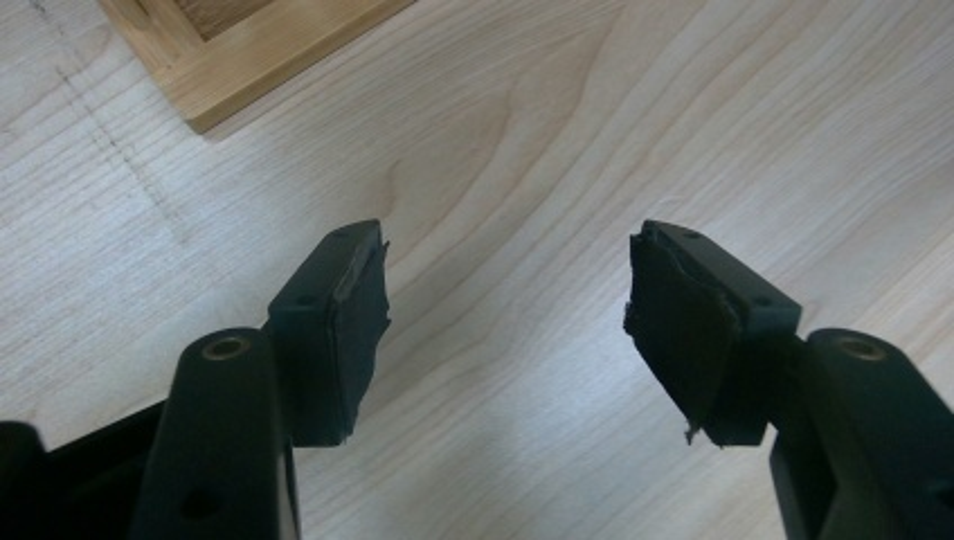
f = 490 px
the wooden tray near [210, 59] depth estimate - 6 inches
